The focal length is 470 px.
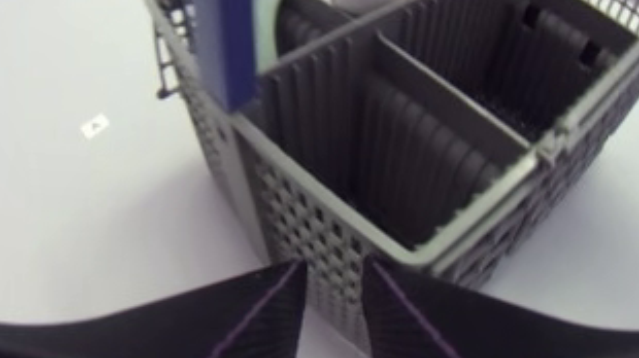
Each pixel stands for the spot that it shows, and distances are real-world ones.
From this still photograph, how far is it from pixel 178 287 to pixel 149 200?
0.06 metres

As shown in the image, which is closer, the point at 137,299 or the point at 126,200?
the point at 137,299

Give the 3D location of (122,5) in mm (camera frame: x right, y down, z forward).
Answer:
(-176, -151, 367)

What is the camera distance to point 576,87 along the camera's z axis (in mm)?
210

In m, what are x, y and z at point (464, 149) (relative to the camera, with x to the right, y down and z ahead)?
(0.054, -0.011, 0.168)

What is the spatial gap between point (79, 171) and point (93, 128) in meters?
0.04

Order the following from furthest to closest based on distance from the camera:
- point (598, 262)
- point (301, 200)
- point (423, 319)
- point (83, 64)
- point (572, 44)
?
point (83, 64) > point (598, 262) > point (572, 44) > point (301, 200) > point (423, 319)

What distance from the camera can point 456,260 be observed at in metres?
0.12

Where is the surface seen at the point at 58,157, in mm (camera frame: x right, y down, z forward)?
(-170, -12, 272)

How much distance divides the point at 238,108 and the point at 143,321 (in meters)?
0.10

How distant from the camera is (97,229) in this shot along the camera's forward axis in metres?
0.24

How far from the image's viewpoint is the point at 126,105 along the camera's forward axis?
296 millimetres

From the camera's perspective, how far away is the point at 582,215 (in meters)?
0.24

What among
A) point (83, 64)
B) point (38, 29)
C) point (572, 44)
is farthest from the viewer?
point (38, 29)

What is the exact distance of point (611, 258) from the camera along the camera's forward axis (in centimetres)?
22.2

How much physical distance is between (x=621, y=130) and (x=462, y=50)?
0.15m

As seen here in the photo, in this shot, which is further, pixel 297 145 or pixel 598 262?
pixel 598 262

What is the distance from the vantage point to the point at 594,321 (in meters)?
0.20

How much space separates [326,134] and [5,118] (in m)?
0.26

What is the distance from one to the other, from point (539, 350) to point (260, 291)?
47 mm

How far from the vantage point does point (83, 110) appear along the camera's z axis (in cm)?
29.5

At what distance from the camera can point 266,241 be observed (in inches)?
7.42

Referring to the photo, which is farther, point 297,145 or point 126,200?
point 126,200
